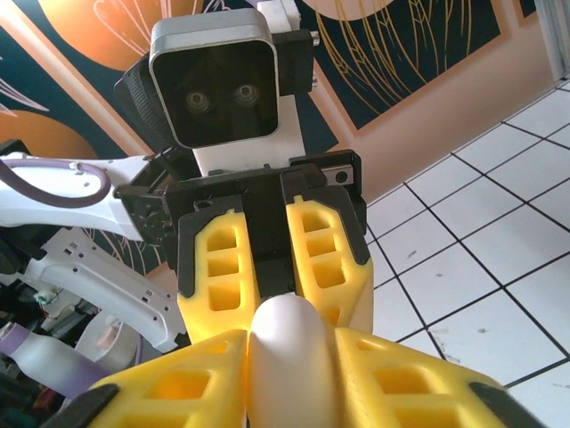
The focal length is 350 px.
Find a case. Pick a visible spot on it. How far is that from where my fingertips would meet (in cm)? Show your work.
Where the fingertips would meet: pixel (292, 347), depth ~ 9.3 cm
Case: pixel (287, 343), depth ~ 7.9 cm
Forward = object depth - fingertip depth = 7.9 - 9.3 = -1.4 cm
Right of the fingertips ~ -0.2 cm
Down from the fingertips ~ -0.6 cm
Straight-line distance = sqrt(forward**2 + right**2 + down**2) = sqrt((-1.4)**2 + (-0.2)**2 + (-0.6)**2) = 1.5 cm
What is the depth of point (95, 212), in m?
0.298
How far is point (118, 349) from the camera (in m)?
0.746
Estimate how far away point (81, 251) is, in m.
0.411
